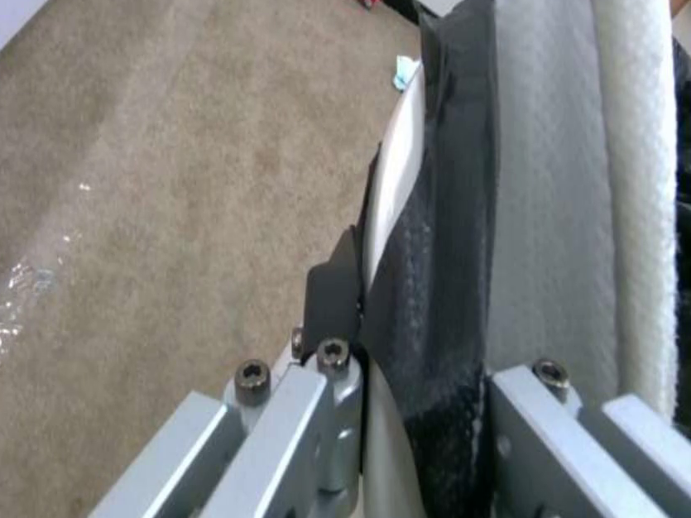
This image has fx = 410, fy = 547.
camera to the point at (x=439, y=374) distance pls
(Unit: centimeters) 8.8 cm
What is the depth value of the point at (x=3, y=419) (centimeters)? 38.9 cm
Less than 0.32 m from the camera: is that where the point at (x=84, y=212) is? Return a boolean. False
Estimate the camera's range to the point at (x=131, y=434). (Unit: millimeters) 434 mm
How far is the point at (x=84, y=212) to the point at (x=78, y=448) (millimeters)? 231 mm
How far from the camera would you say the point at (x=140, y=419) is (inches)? 17.5 in
